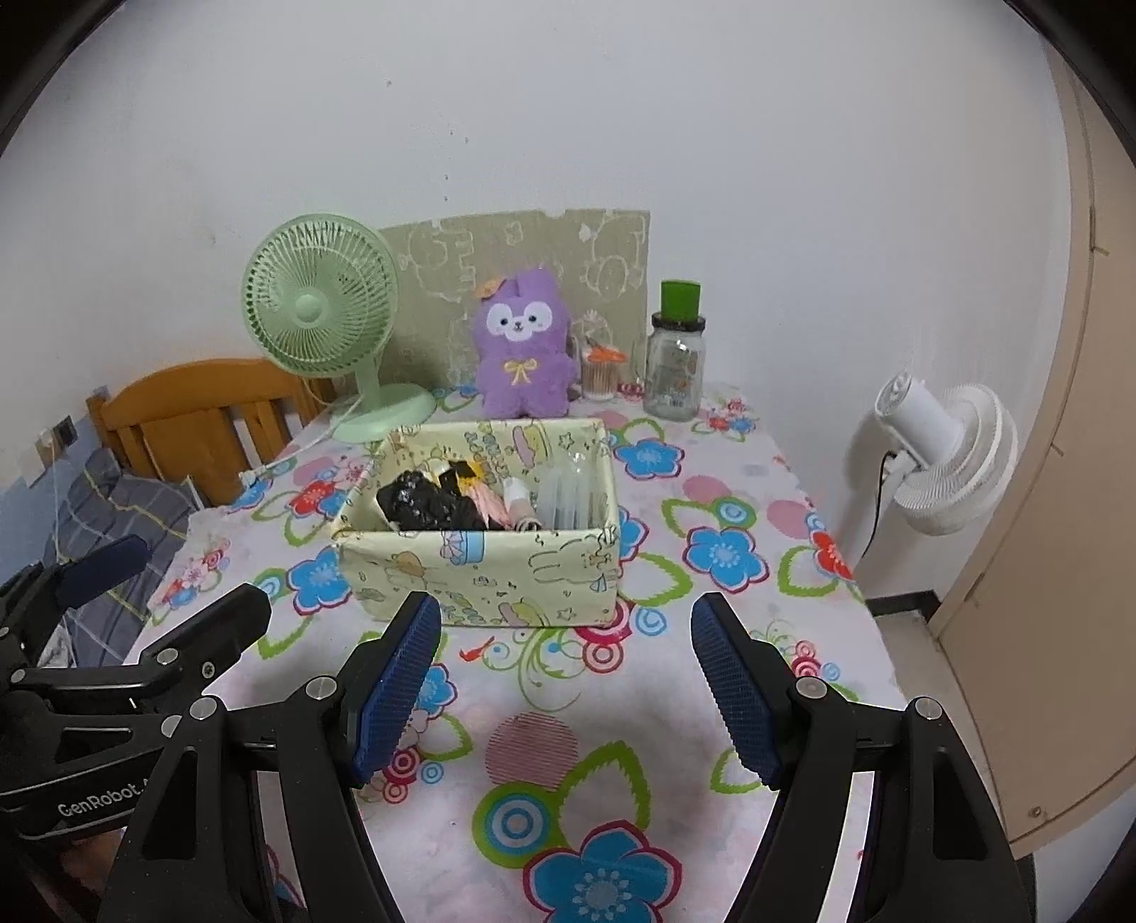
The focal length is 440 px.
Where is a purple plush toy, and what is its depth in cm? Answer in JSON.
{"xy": [522, 352], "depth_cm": 56.1}
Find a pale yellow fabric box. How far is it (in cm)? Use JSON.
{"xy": [498, 576], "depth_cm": 27.5}
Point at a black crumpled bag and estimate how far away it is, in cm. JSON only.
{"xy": [427, 505], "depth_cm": 29.8}
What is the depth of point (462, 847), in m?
0.183
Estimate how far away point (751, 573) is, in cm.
35.4
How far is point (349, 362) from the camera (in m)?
0.498
